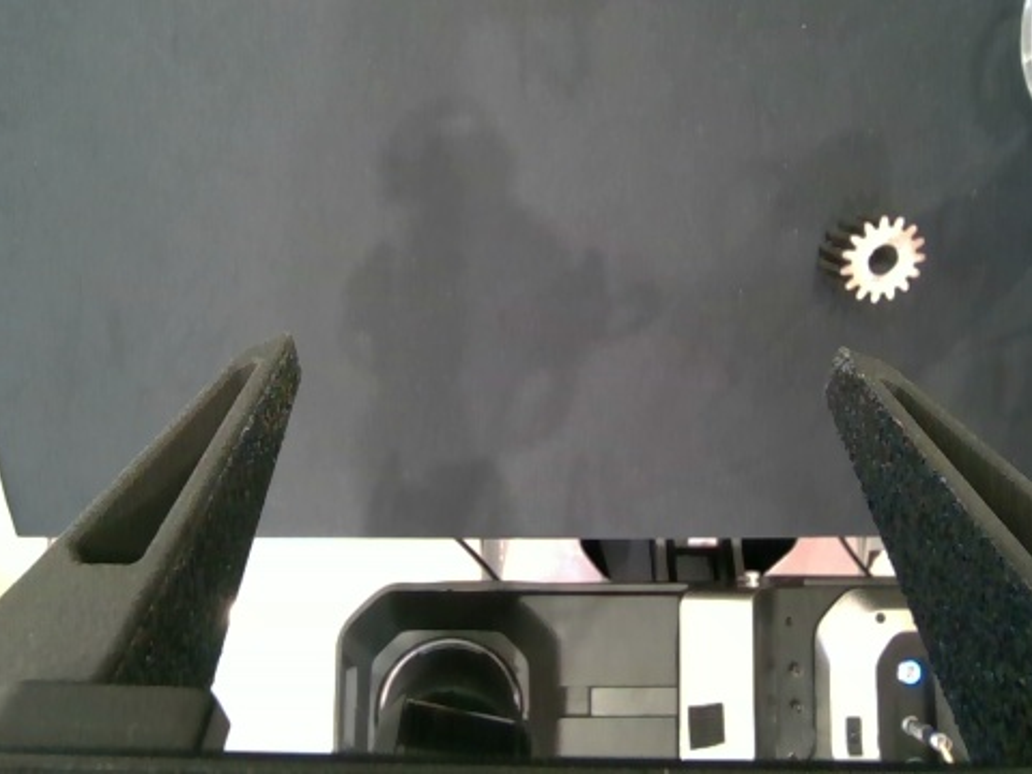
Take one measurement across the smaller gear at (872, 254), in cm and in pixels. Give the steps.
Actual span: about 4.1 cm
Edges: (868, 217), (878, 298)
Span in the image = sqrt((878 - 868)^2 + (298 - 217)^2) = 82 px
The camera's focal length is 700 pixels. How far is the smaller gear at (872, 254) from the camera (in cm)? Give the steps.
Depth = focal length * actual span / span in the image = 700 * 4.1 / 82 = 35.0 cm
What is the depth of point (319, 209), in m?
0.342
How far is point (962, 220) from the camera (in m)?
0.362
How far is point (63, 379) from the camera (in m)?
0.364
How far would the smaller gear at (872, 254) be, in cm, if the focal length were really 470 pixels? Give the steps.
Depth = focal length * actual span / span in the image = 470 * 4.1 / 82 = 23.5 cm
